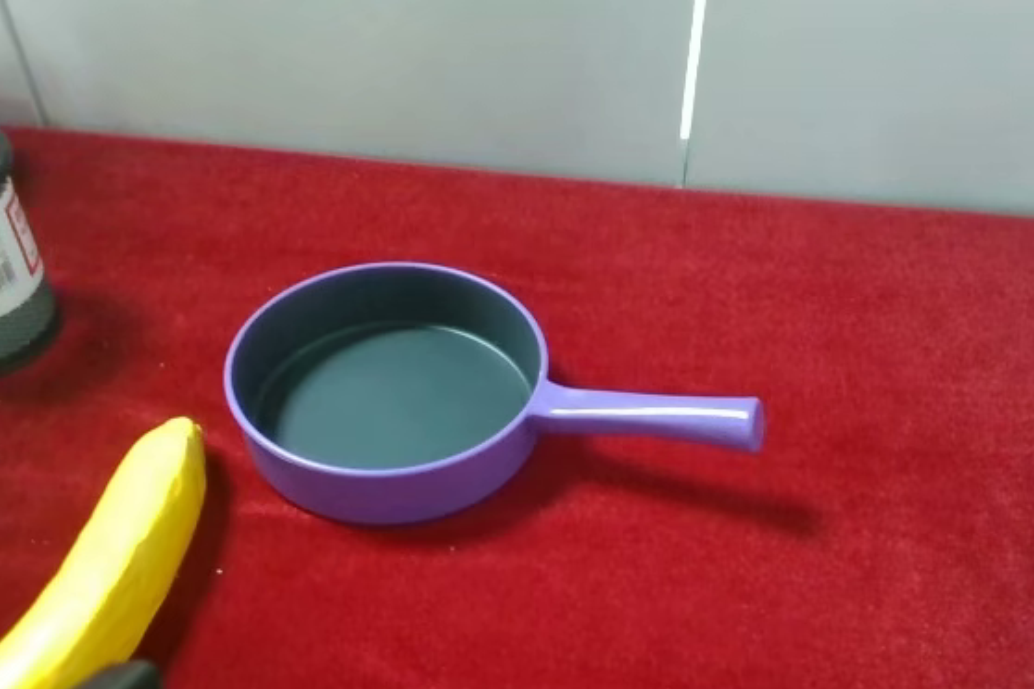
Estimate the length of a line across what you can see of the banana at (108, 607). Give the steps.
Physical size ≈ 3.9 cm
Endpoints: (57, 570), (143, 632)
Size in the image = √((143 - 57)² + (632 - 570)²) = 106 px
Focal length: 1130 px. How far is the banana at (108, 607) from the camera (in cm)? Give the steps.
Depth = focal length × physical size / size in the image = 1130 × 3.9 / 106 = 41.6 cm
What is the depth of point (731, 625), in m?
0.46
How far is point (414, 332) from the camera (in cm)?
58.1
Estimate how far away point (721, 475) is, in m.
0.52
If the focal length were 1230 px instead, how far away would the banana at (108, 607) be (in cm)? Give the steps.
Depth = focal length × physical size / size in the image = 1230 × 3.9 / 106 = 45.3 cm
